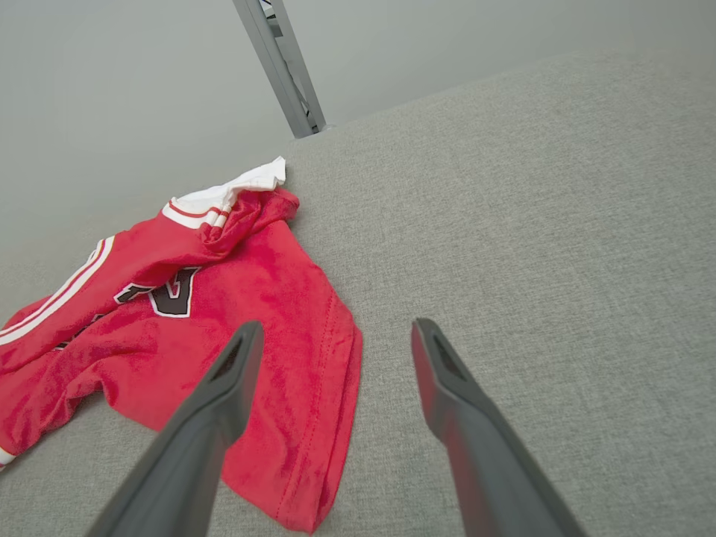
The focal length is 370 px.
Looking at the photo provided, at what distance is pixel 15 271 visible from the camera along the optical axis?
42.7cm

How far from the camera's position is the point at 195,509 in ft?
0.192

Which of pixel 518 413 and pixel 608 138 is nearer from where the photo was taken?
pixel 518 413

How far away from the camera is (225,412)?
7.5cm

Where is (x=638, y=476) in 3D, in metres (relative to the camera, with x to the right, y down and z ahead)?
(0.114, 0.084, 0.146)

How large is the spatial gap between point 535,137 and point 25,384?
1.374 feet

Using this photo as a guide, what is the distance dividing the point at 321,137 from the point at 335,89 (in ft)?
0.980

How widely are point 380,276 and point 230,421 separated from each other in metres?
0.168

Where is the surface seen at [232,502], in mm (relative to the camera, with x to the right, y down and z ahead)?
(-63, 117, 171)

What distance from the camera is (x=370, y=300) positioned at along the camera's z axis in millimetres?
227

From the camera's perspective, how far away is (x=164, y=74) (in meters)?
0.616

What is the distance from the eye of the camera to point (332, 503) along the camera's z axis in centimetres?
16.1

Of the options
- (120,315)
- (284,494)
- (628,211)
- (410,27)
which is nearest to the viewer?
(284,494)

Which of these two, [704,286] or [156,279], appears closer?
[704,286]

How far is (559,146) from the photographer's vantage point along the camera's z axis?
0.280m

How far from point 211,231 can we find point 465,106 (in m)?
0.262

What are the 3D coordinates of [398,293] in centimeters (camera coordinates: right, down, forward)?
(2.4, 1.5, 22.5)

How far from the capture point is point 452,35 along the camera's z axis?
0.626 meters

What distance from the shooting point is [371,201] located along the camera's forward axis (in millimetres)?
291

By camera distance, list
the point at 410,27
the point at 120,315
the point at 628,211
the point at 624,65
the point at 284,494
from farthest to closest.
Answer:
the point at 410,27, the point at 624,65, the point at 120,315, the point at 628,211, the point at 284,494

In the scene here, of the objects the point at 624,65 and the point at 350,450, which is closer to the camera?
the point at 350,450

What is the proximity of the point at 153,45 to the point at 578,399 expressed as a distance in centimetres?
72.9

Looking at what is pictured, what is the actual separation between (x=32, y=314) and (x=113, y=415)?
0.143 meters
